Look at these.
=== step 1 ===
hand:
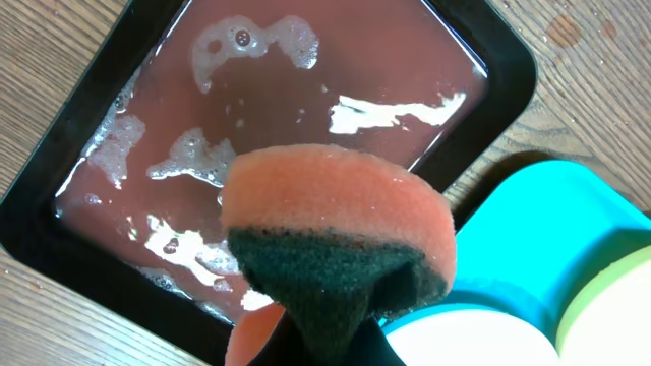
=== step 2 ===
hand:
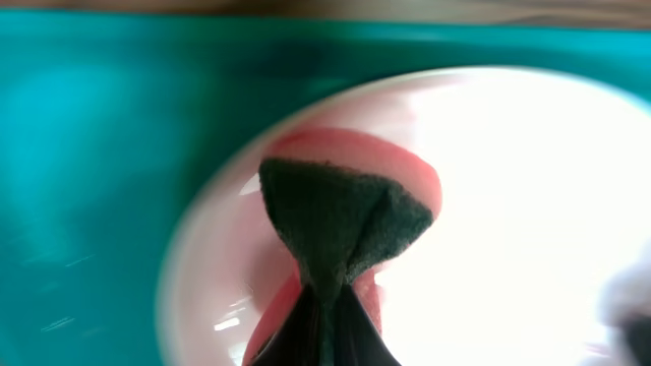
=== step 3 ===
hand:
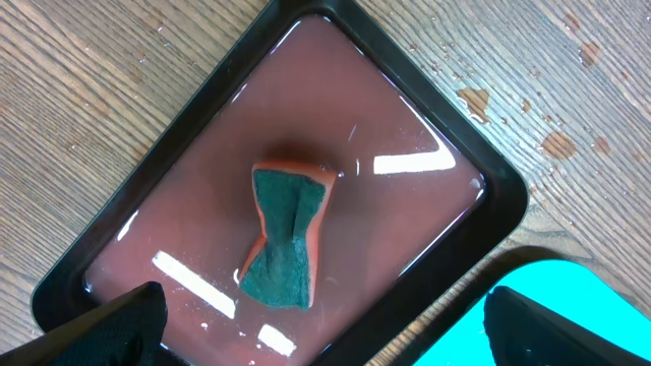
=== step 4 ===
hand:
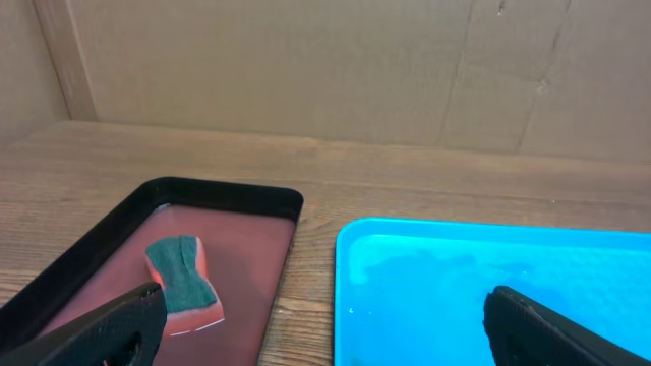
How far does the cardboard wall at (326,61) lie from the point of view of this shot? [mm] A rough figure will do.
555 millimeters
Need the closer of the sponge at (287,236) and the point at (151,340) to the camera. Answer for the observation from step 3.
the point at (151,340)
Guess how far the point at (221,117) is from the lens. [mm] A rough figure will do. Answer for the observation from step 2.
104 millimeters
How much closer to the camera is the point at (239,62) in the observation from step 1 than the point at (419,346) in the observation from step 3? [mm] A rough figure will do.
60 millimeters
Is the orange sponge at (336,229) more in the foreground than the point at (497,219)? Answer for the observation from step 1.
yep
